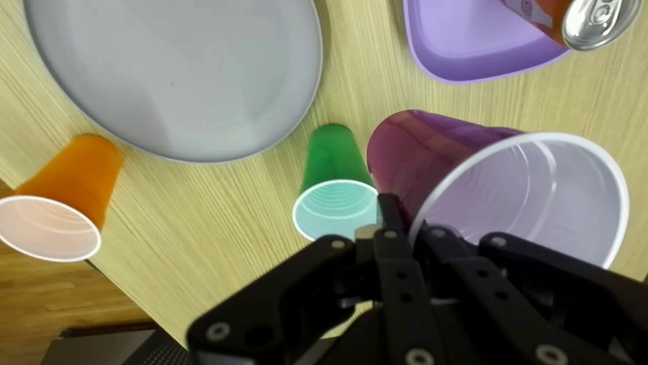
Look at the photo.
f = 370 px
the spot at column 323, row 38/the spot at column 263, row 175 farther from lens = the spot at column 263, row 175
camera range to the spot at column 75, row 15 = 13.4 inches
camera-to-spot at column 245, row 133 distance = 16.9 inches
